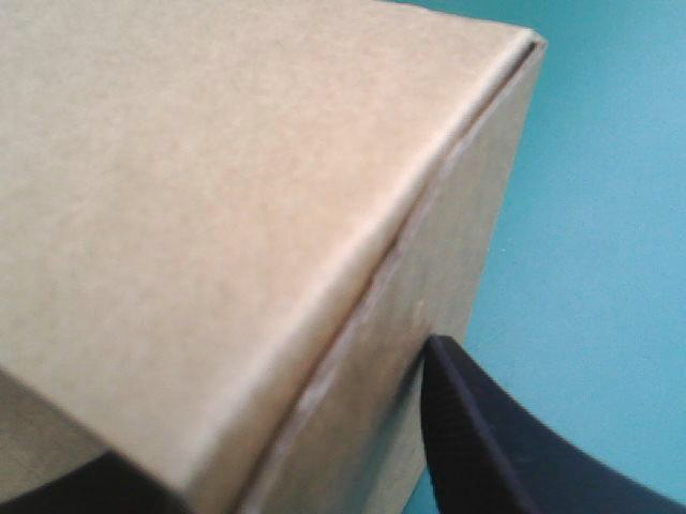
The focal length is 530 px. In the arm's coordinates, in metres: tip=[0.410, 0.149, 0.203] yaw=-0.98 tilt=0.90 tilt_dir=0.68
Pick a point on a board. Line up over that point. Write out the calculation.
Board: pixel (215, 214)
Going straight down, the gripper lands at: (347, 371)
Error right in the picture ≈ -0.013 m
Error up in the picture ≈ 0.003 m
Picture right, in the arm's axes = (cos(yaw), sin(yaw)) = (cos(-0.98), sin(-0.98)) = (0.557, -0.830)
Picture up, in the arm's axes = (-sin(yaw), cos(yaw)) = (0.830, 0.557)
Move = error right * picture right + error up * picture up = -0.013 * (0.557, -0.830) + 0.003 * (0.830, 0.557) = (-0.005, 0.012) m
Target = tip + move = (0.410, 0.149) + (-0.005, 0.012) = (0.405, 0.161) m
Length of the move = sqrt((-0.005)^2 + 0.012^2) = 0.013 m
Already lined up (within 0.02 m)? 0.013 < 0.02, so yes
